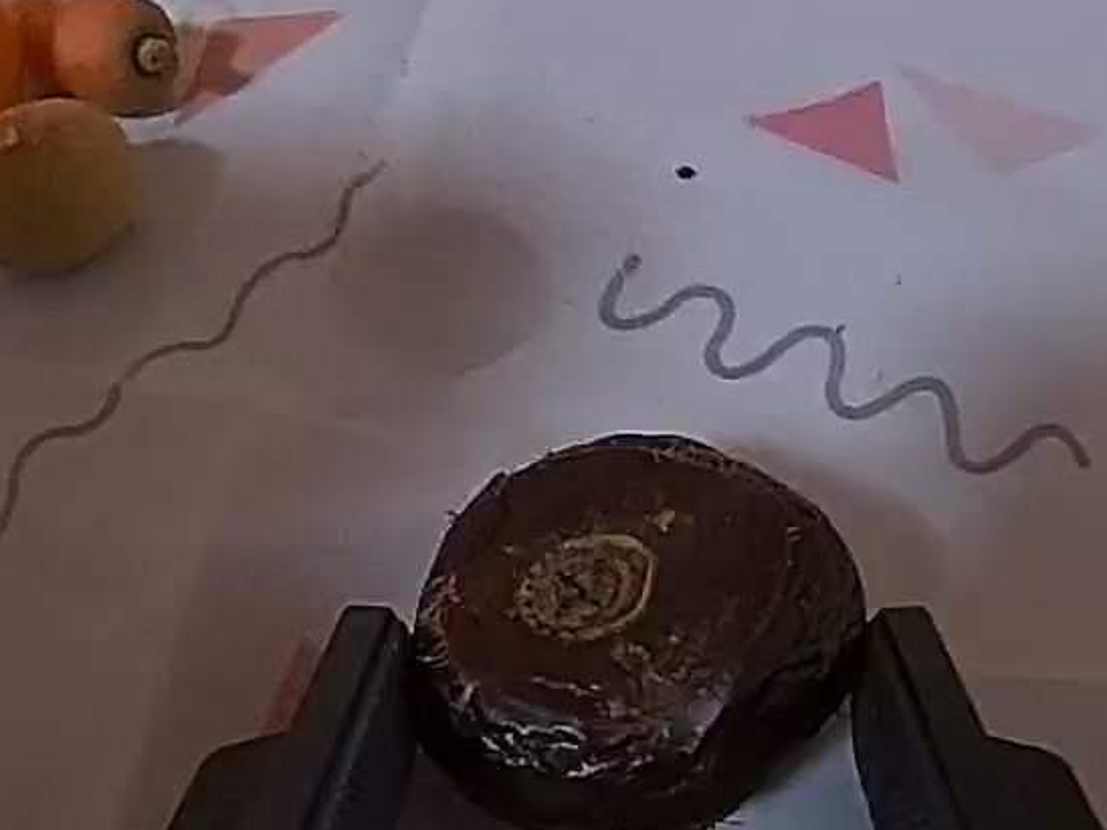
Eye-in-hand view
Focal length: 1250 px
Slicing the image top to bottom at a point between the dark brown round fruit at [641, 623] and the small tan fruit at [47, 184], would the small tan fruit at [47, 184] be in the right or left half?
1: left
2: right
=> 1: left
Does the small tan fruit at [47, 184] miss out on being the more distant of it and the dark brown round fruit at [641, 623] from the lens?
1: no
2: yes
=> 1: no
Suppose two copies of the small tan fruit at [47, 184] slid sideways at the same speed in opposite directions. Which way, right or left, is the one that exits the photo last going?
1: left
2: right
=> 2: right
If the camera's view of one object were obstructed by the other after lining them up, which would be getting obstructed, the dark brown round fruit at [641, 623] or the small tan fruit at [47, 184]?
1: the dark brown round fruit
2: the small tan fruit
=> 2: the small tan fruit
